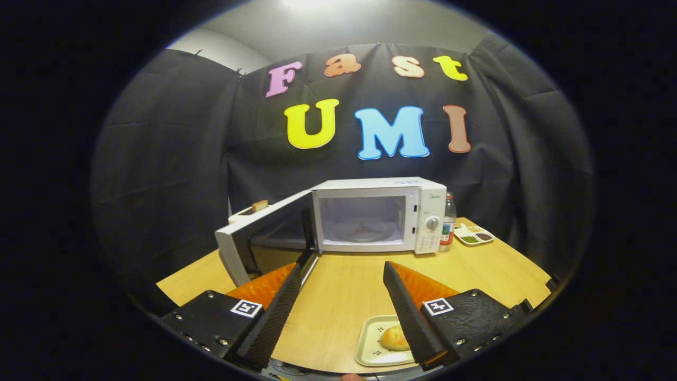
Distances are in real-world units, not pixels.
How far from the spot at 474,251 is the spot at 238,155? Roughly is fine.

1.30 m

what is distance between the spot at 231,206 and the spot at 293,200
Roughly is fine.

0.91 m

Looking at this photo, is the spot at 238,155 farther from the camera than the spot at 419,170? Return a boolean.

true

What's the as-the-crow-flies distance from the spot at 419,170 to the spot at 453,88? Roughly is fine.

0.61 m

How far from the camera would you say the spot at 293,200 is? Roughly is fine.

0.35 m

Does the gap between the lens and the spot at 474,251 exceed 0.3 m? Return a boolean.

true

Of the spot at 300,93 and the spot at 453,88, which lies nearer to the camera?

the spot at 453,88

Is the gap between the camera and the spot at 231,206 smaller than 2 m? Return a boolean.

true

